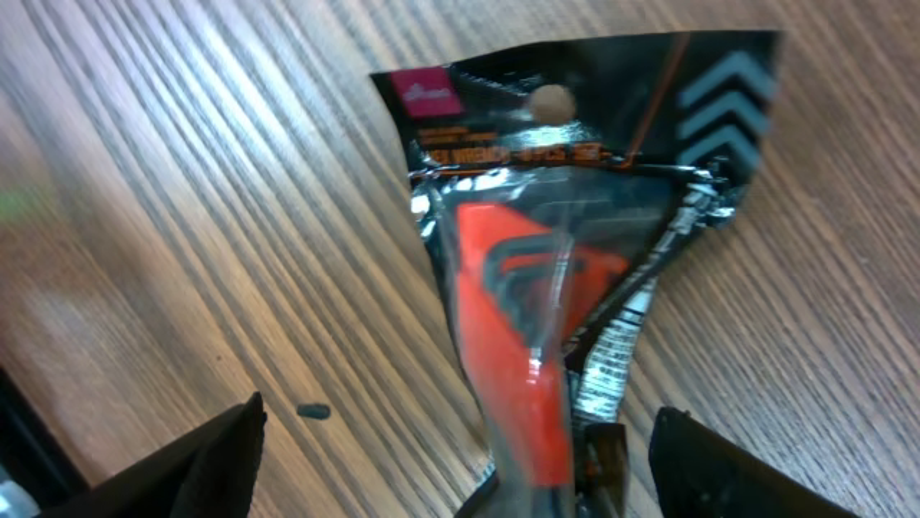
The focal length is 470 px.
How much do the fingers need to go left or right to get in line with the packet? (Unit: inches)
right: 1.0 inches
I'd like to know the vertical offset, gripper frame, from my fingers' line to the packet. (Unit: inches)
up: 2.1 inches
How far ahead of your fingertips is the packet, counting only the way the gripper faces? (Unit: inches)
about 0.8 inches
